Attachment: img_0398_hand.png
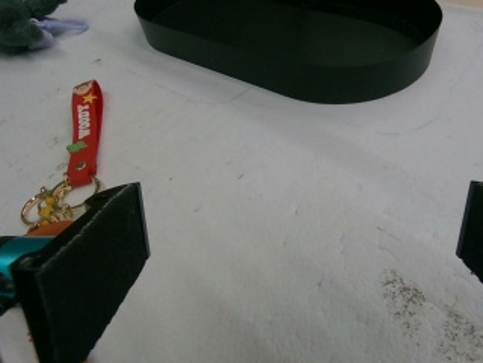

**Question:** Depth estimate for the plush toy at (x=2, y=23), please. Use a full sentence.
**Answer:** The estimated depth of the plush toy at (x=2, y=23) from the camera is 33.6 centimetres.

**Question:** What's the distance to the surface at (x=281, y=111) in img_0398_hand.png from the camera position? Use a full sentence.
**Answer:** The distance between the camera and the surface at (x=281, y=111) in img_0398_hand.png comes out to 23.4 centimetres.

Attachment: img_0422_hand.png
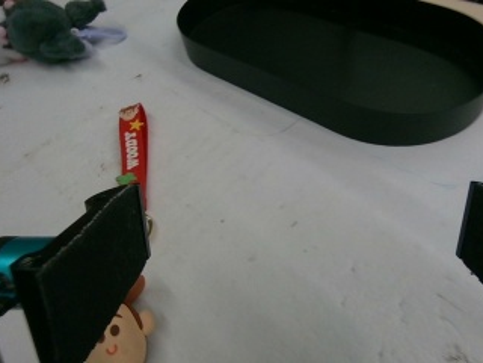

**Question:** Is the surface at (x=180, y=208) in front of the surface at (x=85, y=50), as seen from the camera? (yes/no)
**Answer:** Yes.

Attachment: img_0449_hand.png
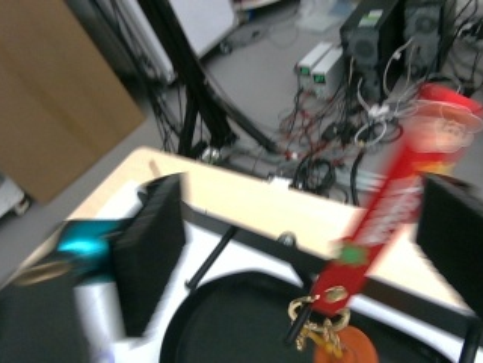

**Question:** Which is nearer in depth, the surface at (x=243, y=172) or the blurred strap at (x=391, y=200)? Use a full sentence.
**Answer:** Comparing the surface at (x=243, y=172) and the blurred strap at (x=391, y=200), the smaller distance from the camera belongs to the blurred strap at (x=391, y=200).

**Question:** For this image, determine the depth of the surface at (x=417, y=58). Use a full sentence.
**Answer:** The surface at (x=417, y=58) sits 138.2 centimetres from the camera.

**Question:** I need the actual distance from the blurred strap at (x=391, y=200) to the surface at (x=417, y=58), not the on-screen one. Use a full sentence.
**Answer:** Going straight from the blurred strap at (x=391, y=200) to the surface at (x=417, y=58) covers 154.0 centimetres.

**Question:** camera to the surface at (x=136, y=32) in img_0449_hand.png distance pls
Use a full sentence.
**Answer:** The z-distance from the camera to the surface at (x=136, y=32) in img_0449_hand.png is 181.4 centimetres.

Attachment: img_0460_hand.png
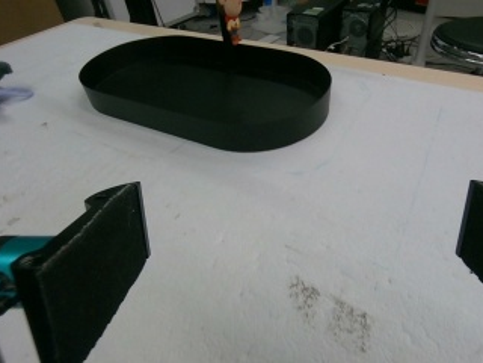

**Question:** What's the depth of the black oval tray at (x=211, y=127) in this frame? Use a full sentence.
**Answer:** The distance between the camera and the black oval tray at (x=211, y=127) comes out to 28.6 centimetres.

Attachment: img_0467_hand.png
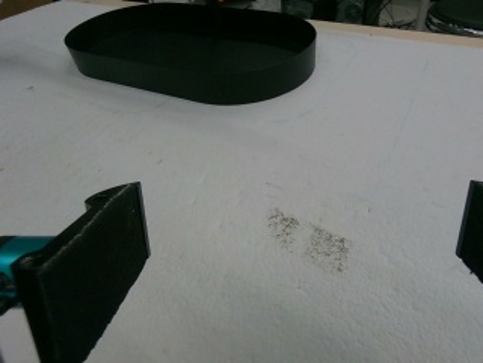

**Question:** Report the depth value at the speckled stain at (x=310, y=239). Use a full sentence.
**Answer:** The speckled stain at (x=310, y=239) lies at roughly 17.8 centimetres from the camera.

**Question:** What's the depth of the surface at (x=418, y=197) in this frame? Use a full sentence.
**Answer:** In camera coordinates, the surface at (x=418, y=197) has a depth of 18.8 centimetres.

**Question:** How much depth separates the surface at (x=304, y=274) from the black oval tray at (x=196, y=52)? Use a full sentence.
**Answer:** The offset in depth of the black oval tray at (x=196, y=52) relative to the surface at (x=304, y=274) is 22.4 centimetres.

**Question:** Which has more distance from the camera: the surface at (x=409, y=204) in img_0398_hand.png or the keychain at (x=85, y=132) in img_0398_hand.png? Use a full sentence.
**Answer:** Between the keychain at (x=85, y=132) in img_0398_hand.png and the surface at (x=409, y=204) in img_0398_hand.png, the object deeper in the scene is the keychain at (x=85, y=132) in img_0398_hand.png.

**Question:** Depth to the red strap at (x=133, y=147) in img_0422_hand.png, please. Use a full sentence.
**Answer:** The red strap at (x=133, y=147) in img_0422_hand.png has a depth from the camera of 24.6 centimetres.

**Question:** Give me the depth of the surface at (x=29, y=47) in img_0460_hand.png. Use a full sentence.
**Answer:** The distance between the camera and the surface at (x=29, y=47) in img_0460_hand.png comes out to 56.5 centimetres.

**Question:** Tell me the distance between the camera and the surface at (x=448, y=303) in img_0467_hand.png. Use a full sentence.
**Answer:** The surface at (x=448, y=303) in img_0467_hand.png appears at a camera distance of 14.1 centimetres.

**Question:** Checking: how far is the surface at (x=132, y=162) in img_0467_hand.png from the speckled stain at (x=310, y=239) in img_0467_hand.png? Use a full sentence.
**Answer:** As the crow flies, the surface at (x=132, y=162) in img_0467_hand.png to the speckled stain at (x=310, y=239) in img_0467_hand.png is 14.5 centimetres.

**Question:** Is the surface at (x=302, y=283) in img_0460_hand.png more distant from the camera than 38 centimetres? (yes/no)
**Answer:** No.

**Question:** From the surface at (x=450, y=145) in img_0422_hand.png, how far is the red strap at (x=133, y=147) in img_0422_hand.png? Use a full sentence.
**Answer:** From the surface at (x=450, y=145) in img_0422_hand.png to the red strap at (x=133, y=147) in img_0422_hand.png it is 22.3 centimetres.

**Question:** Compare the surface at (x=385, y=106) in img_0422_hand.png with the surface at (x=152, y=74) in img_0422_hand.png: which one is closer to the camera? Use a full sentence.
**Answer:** Of the surface at (x=385, y=106) in img_0422_hand.png and the surface at (x=152, y=74) in img_0422_hand.png, nearest the camera position is the surface at (x=385, y=106) in img_0422_hand.png.

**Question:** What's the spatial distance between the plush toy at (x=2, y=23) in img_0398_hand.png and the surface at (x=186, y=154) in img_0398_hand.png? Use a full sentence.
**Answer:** The real-world distance between the plush toy at (x=2, y=23) in img_0398_hand.png and the surface at (x=186, y=154) in img_0398_hand.png is approximately 26.6 centimetres.

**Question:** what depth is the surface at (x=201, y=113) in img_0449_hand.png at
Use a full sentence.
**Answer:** The distance between the camera and the surface at (x=201, y=113) in img_0449_hand.png comes out to 147.7 centimetres.

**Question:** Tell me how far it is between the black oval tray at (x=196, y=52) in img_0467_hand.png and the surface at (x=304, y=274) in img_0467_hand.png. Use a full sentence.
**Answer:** The distance of the black oval tray at (x=196, y=52) in img_0467_hand.png from the surface at (x=304, y=274) in img_0467_hand.png is about 30.9 centimetres.

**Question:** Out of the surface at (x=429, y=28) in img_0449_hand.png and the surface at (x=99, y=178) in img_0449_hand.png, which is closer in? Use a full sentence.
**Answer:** Of the surface at (x=429, y=28) in img_0449_hand.png and the surface at (x=99, y=178) in img_0449_hand.png, the shallower in depth is the surface at (x=429, y=28) in img_0449_hand.png.

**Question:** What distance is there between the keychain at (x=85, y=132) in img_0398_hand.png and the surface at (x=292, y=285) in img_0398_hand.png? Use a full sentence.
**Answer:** A straight line from the keychain at (x=85, y=132) in img_0398_hand.png to the surface at (x=292, y=285) in img_0398_hand.png would be 18.3 centimetres long.

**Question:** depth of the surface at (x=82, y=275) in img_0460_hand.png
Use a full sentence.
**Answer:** The camera sees the surface at (x=82, y=275) in img_0460_hand.png at a depth of 6.6 centimetres.

